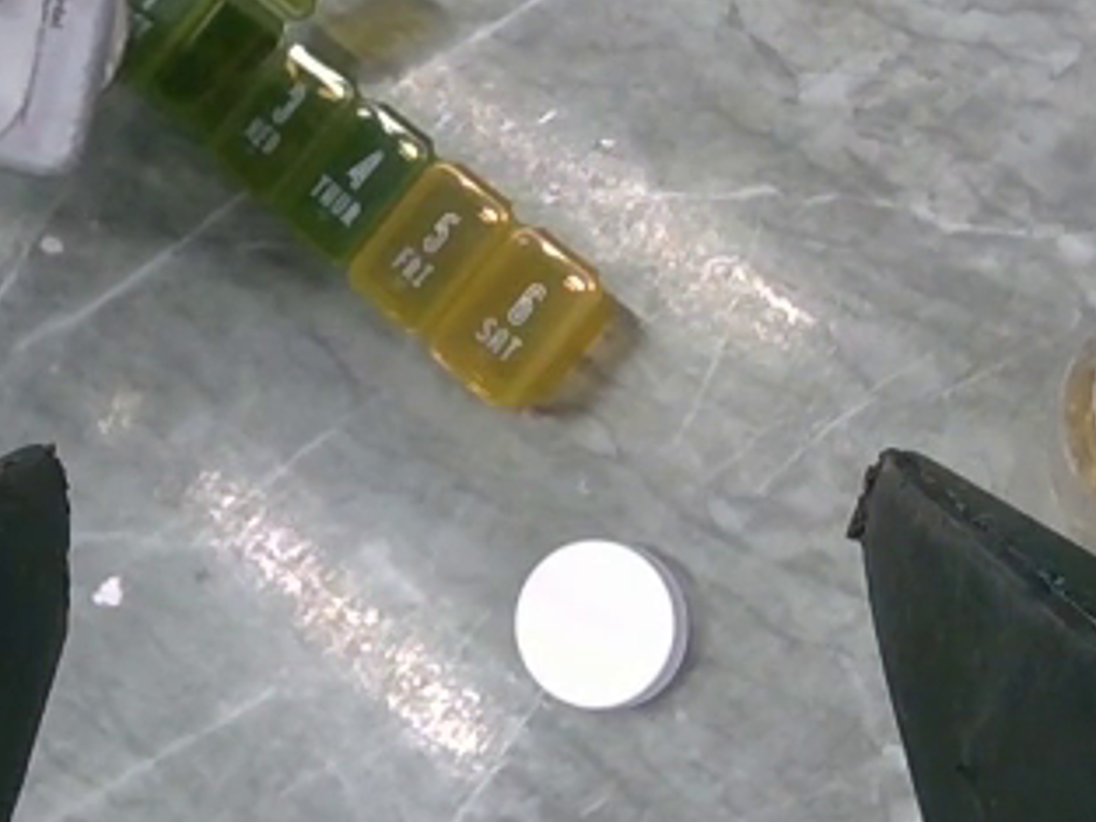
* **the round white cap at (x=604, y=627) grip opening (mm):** 41
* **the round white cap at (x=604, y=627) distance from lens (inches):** 13
